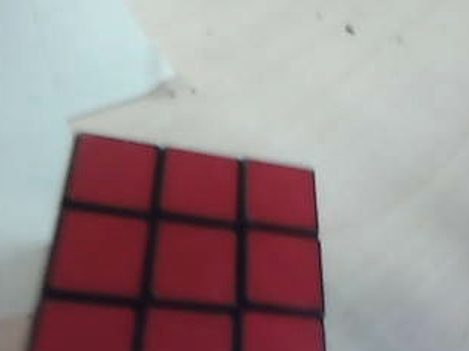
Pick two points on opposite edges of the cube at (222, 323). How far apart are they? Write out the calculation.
Real size ≈ 5.6 cm
Opposite edges: (40, 295), (324, 339)
Size in pixels = √((324 − 40)² + (339 − 295)²) = 287 px
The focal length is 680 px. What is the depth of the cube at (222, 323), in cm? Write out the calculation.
Distance = focal length × real size ÷ size in pixels = 680 × 5.6 ÷ 287 = 13.3 cm
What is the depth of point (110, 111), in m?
0.225
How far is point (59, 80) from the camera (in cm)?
22.6
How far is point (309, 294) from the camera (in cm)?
14.4
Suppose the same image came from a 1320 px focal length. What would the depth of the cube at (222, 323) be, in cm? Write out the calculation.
Distance = focal length × real size ÷ size in pixels = 1320 × 5.6 ÷ 287 = 25.8 cm
